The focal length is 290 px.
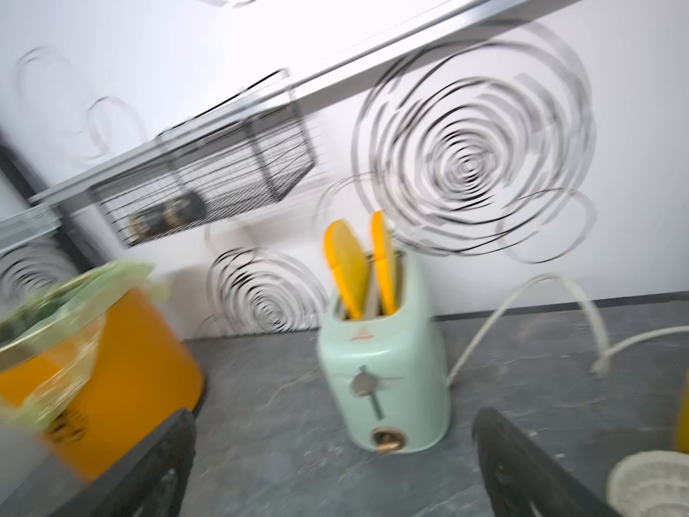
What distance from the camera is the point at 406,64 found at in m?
0.40

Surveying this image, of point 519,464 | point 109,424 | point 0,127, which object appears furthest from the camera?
point 0,127

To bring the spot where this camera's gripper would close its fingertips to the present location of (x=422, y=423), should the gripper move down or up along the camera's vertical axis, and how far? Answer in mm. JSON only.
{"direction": "down", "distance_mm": 123}

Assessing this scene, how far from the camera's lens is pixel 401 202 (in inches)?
19.43

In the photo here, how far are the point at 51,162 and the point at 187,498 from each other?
0.69 metres

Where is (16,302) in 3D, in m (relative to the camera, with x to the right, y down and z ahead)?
(-0.706, 0.088, 0.599)

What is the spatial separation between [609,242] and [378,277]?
372 mm

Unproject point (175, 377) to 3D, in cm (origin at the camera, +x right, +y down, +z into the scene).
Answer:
(-30.2, 19.7, 50.7)

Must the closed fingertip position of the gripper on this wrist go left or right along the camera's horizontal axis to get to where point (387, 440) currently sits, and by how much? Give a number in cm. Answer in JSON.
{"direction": "right", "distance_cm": 5.1}

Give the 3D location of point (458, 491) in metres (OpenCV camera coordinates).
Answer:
(0.123, 0.235, 0.317)

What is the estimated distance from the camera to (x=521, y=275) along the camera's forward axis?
1.636ft

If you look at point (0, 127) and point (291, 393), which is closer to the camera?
point (291, 393)

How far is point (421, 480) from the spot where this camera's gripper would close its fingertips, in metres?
0.32

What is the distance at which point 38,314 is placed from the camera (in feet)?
1.60

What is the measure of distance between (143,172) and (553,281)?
0.77 m

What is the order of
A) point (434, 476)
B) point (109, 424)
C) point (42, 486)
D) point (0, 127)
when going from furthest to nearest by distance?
point (0, 127) > point (42, 486) > point (109, 424) > point (434, 476)

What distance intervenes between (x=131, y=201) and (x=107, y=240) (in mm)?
175

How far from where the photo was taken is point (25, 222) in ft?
1.93

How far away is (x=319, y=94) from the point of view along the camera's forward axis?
440 millimetres

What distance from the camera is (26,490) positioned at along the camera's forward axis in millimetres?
501

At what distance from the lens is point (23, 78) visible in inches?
20.68

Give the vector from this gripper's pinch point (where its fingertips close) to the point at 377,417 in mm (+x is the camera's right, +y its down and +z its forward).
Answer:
(39, 116, 231)

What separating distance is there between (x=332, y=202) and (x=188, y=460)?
46.2 cm

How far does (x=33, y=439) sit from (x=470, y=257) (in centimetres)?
94.5

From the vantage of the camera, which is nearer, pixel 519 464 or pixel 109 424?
pixel 519 464

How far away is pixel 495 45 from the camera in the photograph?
1.204ft

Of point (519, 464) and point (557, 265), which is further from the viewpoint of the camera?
point (557, 265)
